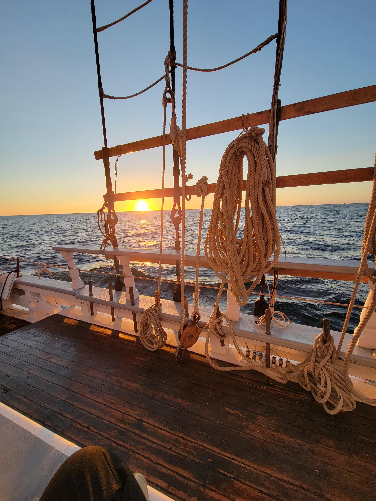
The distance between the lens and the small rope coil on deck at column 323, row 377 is 1.35 meters.
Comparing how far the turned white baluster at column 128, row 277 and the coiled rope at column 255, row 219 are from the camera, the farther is the turned white baluster.
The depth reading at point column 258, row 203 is 1.21 meters.
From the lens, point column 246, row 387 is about 1.44 meters away.
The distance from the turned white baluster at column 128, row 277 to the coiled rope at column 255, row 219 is 1.12 meters.
